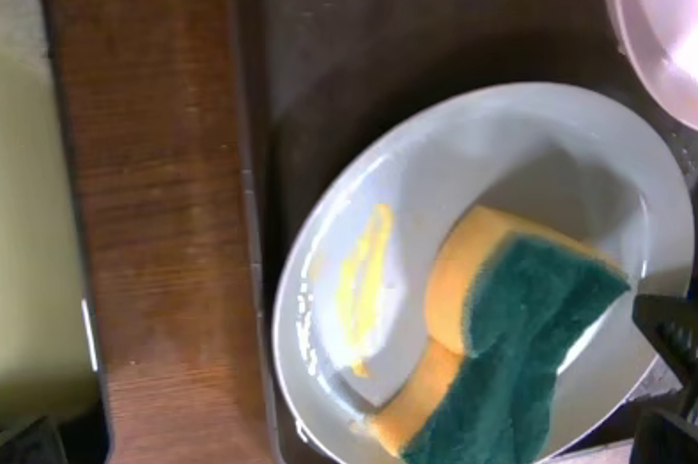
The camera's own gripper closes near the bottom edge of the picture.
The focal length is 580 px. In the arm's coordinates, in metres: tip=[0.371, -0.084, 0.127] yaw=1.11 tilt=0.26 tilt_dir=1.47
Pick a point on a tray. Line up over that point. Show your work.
Tray: pixel (399, 11)
Where the gripper would land: (265, 203)
Offset right in the picture ≈ 0.050 m
Offset up in the picture ≈ 0.068 m
Picture right, in the arm's axes = (cos(yaw), sin(yaw)) = (cos(1.11), sin(1.11)) = (0.445, 0.896)
Picture up, in the arm's axes = (-sin(yaw), cos(yaw)) = (-0.896, 0.445)
Move = offset right × picture right + offset up × picture up = 0.050 × (0.445, 0.896) + 0.068 × (-0.896, 0.445) = (-0.039, 0.075) m
Target = tip + move = (0.371, -0.084) + (-0.039, 0.075) = (0.332, -0.009) m
Distance to move = √((-0.039)² + 0.075²) = 0.085 m
Lined up to begin with (within 0.02 m)? 0.085 ≥ 0.02, so no
